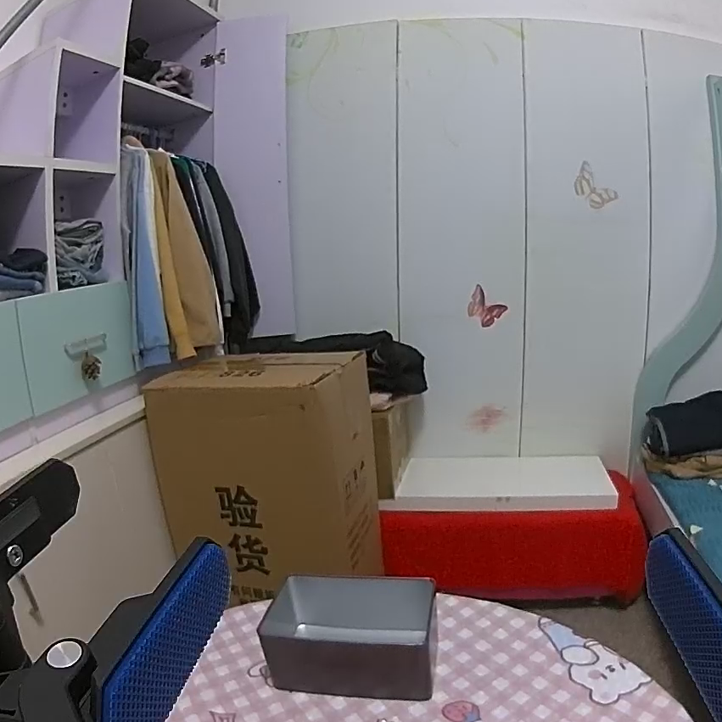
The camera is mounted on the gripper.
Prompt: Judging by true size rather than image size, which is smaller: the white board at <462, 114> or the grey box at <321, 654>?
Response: the grey box

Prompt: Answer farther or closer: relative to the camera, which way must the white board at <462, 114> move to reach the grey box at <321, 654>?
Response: closer

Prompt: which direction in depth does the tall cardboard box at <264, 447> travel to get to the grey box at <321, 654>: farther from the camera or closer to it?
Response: closer

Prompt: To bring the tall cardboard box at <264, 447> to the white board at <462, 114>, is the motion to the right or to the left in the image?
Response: right

